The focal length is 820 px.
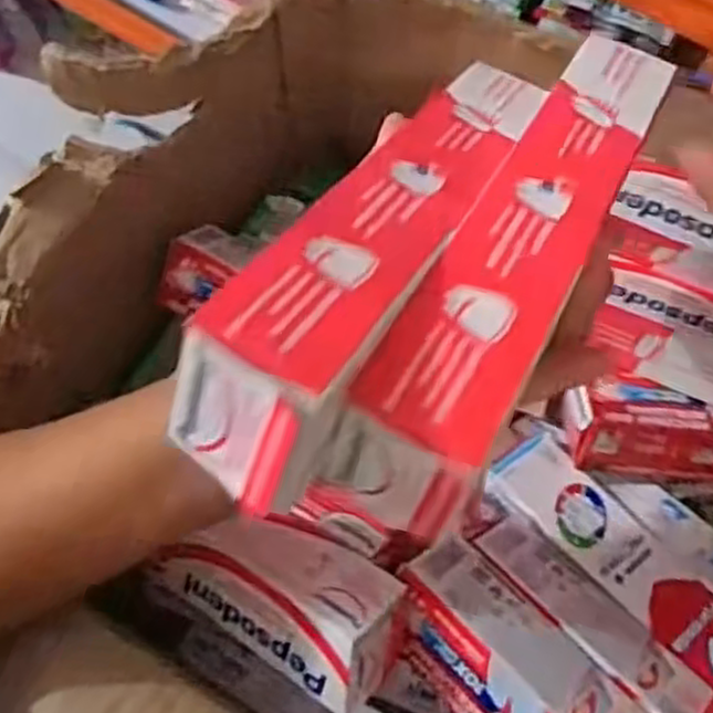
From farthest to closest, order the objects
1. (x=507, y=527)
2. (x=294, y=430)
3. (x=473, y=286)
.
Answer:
(x=507, y=527) → (x=473, y=286) → (x=294, y=430)

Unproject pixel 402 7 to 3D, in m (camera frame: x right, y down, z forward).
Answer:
(0.024, -0.180, 0.405)

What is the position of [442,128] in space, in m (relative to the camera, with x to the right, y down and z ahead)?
(0.031, -0.081, 0.282)

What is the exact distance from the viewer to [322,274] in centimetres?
21.2

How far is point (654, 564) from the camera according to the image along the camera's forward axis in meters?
0.40

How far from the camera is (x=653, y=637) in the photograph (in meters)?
0.38

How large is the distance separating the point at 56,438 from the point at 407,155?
169 mm

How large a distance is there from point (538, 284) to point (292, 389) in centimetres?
8.4

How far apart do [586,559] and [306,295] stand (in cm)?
25.4

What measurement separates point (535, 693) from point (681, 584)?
0.339 ft

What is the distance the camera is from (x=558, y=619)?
1.207ft

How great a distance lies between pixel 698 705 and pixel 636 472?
0.12 metres

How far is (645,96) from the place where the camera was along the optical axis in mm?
289

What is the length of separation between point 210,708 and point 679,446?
0.812 ft

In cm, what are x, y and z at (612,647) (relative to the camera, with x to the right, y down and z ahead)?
(11.0, 12.2, 36.5)

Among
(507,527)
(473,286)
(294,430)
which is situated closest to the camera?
(294,430)

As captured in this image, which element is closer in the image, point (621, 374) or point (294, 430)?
point (294, 430)

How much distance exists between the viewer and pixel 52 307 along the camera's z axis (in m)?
0.39

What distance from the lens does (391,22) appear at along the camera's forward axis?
0.41 meters

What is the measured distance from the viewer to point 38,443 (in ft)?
1.05

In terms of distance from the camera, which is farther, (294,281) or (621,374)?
(621,374)

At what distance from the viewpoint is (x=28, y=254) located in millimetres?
387

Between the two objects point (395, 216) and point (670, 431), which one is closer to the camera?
point (395, 216)
